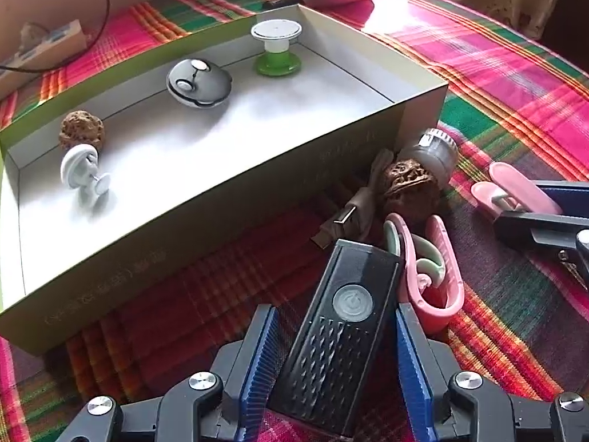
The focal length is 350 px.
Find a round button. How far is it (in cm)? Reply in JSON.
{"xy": [353, 303], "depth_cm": 11.1}
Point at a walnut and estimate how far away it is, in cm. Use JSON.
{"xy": [404, 183], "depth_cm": 14.1}
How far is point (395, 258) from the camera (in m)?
0.121
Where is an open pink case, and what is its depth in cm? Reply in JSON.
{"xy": [428, 275], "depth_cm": 12.8}
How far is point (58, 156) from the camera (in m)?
0.175
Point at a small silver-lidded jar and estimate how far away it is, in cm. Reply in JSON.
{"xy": [433, 150], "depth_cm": 15.2}
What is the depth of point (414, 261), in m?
0.125
